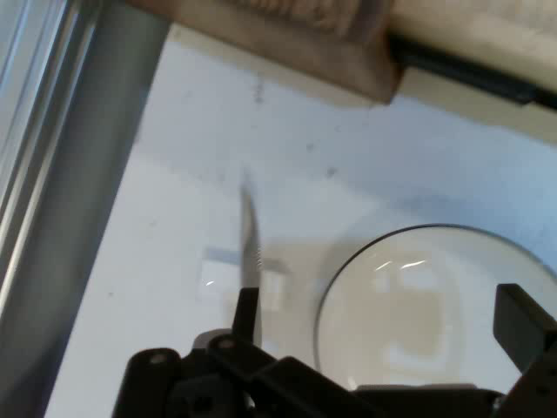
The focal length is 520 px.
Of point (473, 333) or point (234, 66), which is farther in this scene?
point (234, 66)

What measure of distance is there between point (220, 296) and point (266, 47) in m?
0.203

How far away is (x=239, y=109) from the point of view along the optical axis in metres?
0.452

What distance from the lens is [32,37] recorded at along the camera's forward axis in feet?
1.664

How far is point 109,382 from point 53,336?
1.113 ft

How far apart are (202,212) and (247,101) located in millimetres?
103

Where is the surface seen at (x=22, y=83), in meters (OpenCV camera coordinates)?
(-0.248, -0.121, 0.514)

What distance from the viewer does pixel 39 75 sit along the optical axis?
1.661 feet

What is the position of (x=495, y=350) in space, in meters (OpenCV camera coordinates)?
(0.155, 0.102, 0.380)

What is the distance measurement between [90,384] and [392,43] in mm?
386

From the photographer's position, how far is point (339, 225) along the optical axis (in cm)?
42.2

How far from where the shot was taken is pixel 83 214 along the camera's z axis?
682mm

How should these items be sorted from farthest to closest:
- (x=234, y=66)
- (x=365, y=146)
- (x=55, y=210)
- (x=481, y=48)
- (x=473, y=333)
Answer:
(x=55, y=210)
(x=234, y=66)
(x=365, y=146)
(x=473, y=333)
(x=481, y=48)

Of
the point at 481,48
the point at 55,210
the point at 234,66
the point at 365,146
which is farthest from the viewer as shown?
the point at 55,210

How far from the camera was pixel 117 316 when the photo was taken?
1.559 ft

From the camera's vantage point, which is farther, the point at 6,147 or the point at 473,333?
the point at 6,147

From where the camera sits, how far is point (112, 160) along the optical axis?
65.6 centimetres

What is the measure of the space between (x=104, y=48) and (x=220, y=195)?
21.7 centimetres

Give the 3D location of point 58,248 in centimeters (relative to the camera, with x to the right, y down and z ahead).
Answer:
(-27.9, 5.1, 67.1)

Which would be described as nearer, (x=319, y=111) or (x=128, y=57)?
(x=319, y=111)

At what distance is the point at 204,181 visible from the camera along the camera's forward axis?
0.459m

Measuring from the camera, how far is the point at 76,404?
483mm

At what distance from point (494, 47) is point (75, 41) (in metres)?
0.385
